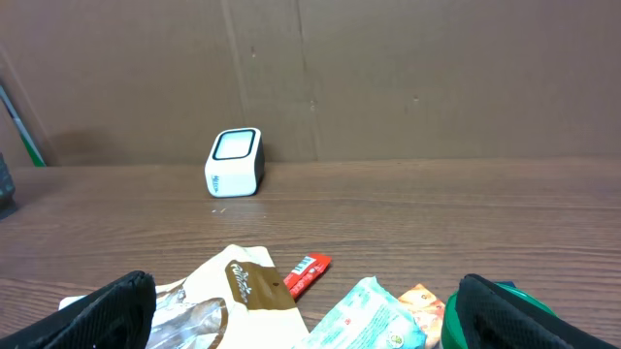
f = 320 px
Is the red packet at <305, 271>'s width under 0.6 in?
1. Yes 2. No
2
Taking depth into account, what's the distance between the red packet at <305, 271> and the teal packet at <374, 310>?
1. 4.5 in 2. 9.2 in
1
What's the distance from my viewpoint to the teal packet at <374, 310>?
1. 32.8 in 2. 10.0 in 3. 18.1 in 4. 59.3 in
2
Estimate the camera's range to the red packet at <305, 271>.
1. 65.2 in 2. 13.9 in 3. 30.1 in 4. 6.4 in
2
